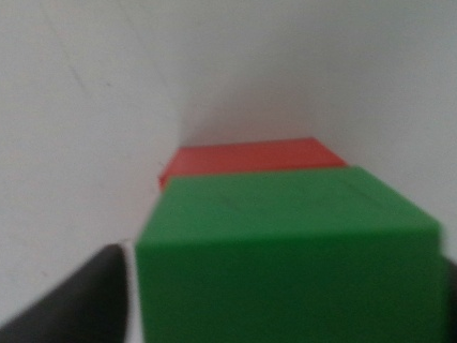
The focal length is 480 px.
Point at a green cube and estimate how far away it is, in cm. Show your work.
Location: (289, 256)
Endpoints: (136, 255), (441, 255)
Apparent span = 441 - 136 = 305 px
Actual span: about 6.3 cm
Distance = focal length * actual span / apparent span = 480 * 6.3 / 305 = 9.9 cm
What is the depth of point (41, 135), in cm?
17.4
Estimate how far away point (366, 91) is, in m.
0.177
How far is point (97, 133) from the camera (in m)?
0.175
